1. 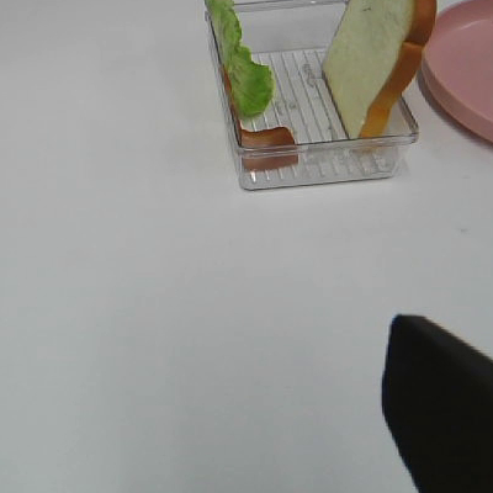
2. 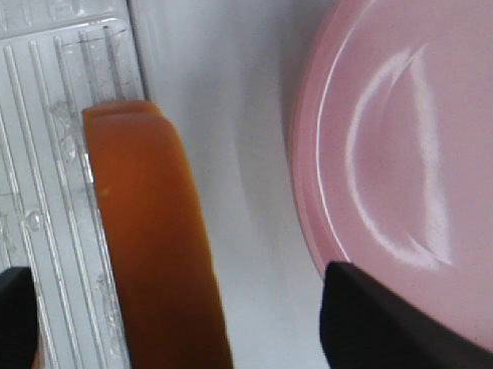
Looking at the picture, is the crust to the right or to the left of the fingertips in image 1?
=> right
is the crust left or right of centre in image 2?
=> left
